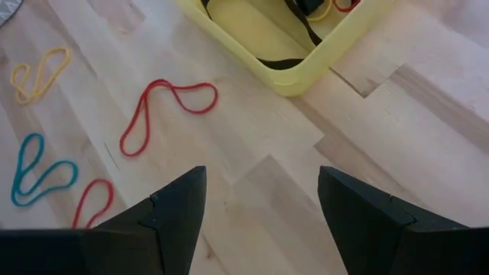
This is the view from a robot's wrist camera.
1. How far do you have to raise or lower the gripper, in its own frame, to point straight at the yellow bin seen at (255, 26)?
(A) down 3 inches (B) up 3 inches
(B)
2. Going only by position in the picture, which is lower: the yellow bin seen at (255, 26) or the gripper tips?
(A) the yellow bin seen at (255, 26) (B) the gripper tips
(B)
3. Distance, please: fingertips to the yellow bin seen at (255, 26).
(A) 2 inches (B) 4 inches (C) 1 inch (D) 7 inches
(D)
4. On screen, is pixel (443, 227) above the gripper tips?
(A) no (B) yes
(A)
